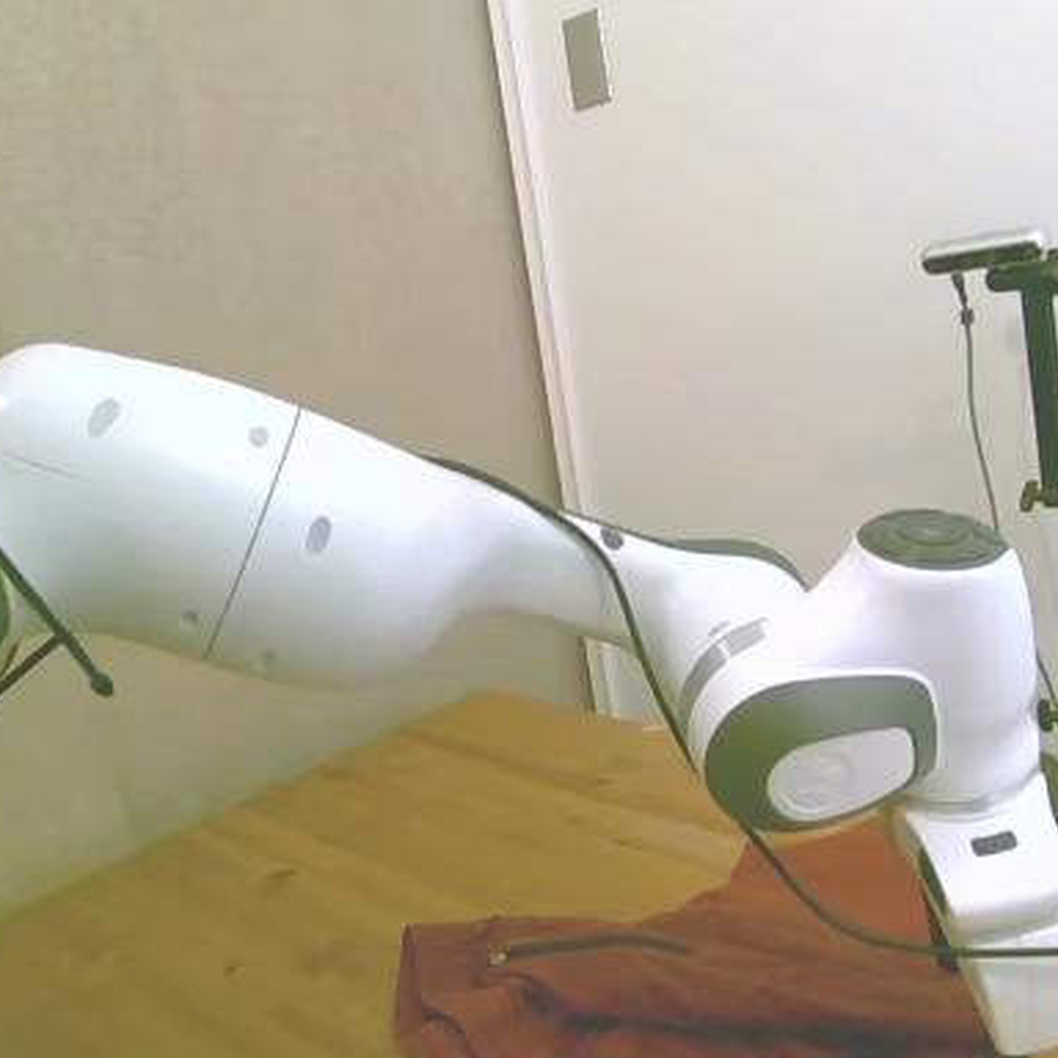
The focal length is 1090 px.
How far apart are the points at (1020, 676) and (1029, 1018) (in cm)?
16.6
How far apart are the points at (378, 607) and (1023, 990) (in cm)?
35.3
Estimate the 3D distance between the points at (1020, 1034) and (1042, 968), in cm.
3.9
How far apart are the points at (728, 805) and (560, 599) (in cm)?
13.4
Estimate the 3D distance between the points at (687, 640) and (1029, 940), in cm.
21.5
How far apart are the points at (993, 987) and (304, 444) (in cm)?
39.6
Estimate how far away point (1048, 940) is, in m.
0.51
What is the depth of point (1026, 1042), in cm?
52.7
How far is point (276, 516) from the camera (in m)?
0.39
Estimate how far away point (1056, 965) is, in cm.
51.2
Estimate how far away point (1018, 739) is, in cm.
52.6
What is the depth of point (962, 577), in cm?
48.0
